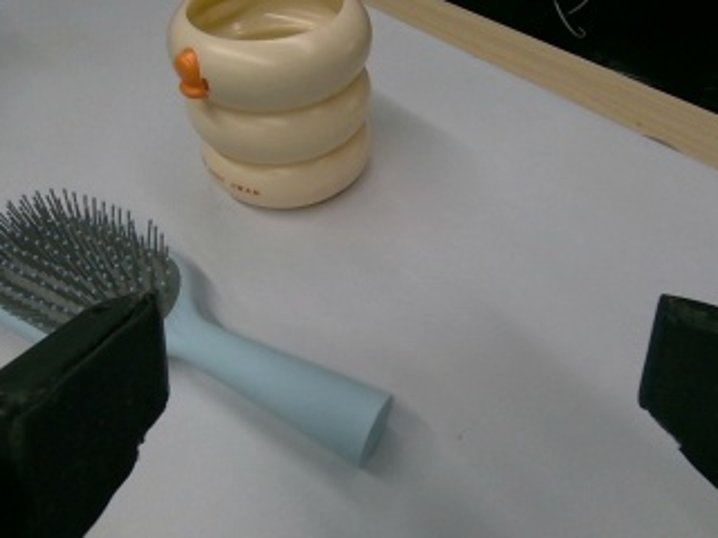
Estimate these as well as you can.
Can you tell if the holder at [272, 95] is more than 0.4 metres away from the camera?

no

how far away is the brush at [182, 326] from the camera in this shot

0.220 metres

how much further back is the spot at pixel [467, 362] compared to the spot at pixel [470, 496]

0.036 metres

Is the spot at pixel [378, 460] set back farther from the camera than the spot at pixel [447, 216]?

no

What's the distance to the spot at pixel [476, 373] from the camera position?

0.223 metres

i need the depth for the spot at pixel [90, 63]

0.401 metres

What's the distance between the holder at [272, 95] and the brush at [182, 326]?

0.114 metres

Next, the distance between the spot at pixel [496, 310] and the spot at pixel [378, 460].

0.095 metres

